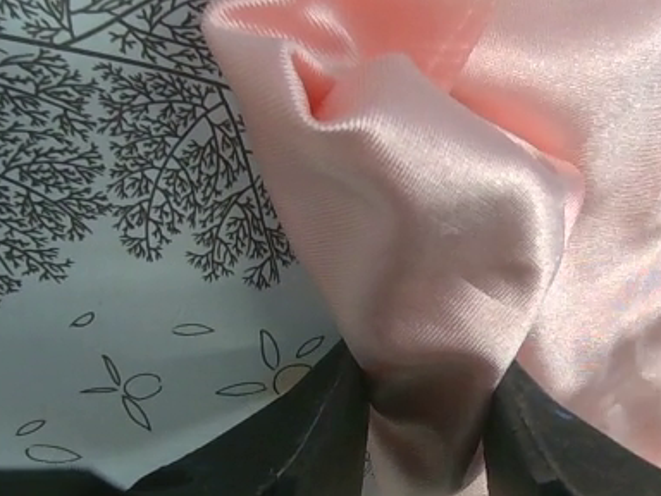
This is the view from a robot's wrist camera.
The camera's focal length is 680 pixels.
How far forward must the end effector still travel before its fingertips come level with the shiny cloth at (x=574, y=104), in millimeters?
Estimated 40 millimeters.

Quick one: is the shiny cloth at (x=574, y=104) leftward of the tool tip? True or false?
False

